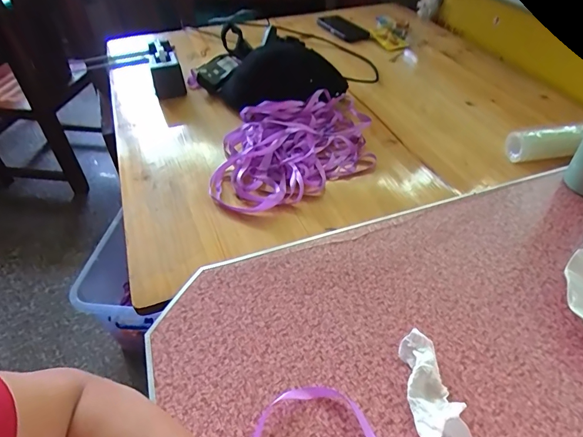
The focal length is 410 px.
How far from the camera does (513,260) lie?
1.526ft

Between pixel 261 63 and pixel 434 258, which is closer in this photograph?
pixel 434 258

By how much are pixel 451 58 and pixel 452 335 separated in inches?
28.17

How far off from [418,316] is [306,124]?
363 millimetres

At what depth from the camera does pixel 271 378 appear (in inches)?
14.89

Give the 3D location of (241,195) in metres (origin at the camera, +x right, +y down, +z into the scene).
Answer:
(-0.072, -0.034, 0.588)

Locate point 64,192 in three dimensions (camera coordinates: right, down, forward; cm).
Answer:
(-90.4, -10.2, 163.6)

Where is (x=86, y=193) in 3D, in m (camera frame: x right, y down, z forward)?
(-0.799, -0.098, 1.593)

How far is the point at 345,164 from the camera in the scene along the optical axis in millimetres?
628

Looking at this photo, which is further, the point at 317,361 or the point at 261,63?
the point at 261,63

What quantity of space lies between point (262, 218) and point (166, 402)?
10.60 inches

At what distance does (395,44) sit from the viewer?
35.92 inches

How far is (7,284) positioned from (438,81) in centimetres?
143.6

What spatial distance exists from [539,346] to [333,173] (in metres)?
0.35

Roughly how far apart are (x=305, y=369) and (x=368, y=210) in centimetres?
27.2

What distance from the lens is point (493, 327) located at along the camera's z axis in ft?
1.33

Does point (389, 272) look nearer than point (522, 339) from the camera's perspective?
No

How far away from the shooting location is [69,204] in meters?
1.54

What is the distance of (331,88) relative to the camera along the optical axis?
27.65 inches

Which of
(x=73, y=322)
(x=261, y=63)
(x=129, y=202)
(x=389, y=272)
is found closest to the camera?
(x=389, y=272)

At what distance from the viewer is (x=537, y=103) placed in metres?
0.74

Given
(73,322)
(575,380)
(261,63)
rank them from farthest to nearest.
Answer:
(73,322)
(261,63)
(575,380)

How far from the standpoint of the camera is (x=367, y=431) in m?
0.34
